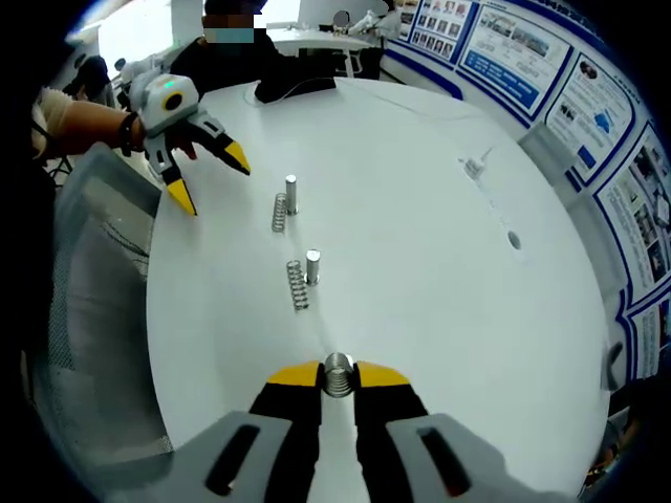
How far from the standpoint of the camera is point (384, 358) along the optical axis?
0.211m

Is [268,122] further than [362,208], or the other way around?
[268,122]

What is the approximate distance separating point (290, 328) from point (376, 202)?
204 millimetres

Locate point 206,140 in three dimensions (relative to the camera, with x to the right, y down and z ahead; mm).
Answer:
(-170, -150, 215)

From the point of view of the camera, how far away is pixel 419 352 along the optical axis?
21.9 centimetres

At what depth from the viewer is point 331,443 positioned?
163 millimetres

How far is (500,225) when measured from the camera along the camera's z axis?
1.107 feet

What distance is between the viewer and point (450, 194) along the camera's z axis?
344mm

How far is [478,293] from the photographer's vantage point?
26.3cm

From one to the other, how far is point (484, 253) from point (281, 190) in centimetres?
32.5

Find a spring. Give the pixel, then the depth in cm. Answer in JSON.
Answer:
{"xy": [337, 375], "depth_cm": 10.3}

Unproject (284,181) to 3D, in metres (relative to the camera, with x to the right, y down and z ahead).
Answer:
(-0.079, -0.111, 0.299)

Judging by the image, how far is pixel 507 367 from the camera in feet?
0.716

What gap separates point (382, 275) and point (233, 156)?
22.9cm

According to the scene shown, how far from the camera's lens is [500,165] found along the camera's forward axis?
1.515 feet

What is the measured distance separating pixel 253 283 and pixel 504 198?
0.521 meters

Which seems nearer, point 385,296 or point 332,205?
point 385,296

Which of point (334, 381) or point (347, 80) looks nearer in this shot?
point (334, 381)
